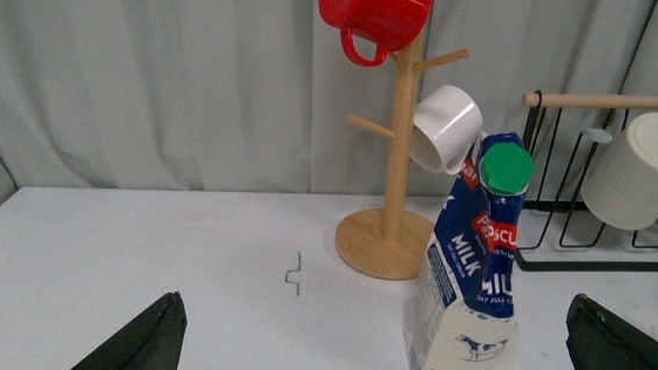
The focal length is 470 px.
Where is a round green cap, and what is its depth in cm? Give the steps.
Location: (506, 163)
Endpoints: (483, 160), (530, 176)
Size in pixels = sqrt((530 - 483)^2 + (176 - 160)^2) = 50 px
Physical size: about 2.9 cm
Distance from the camera = focal length * physical size / size in pixels = 470 * 2.9 / 50 = 27.3 cm
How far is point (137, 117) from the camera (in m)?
0.558
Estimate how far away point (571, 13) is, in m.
0.496
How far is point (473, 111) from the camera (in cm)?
47.6
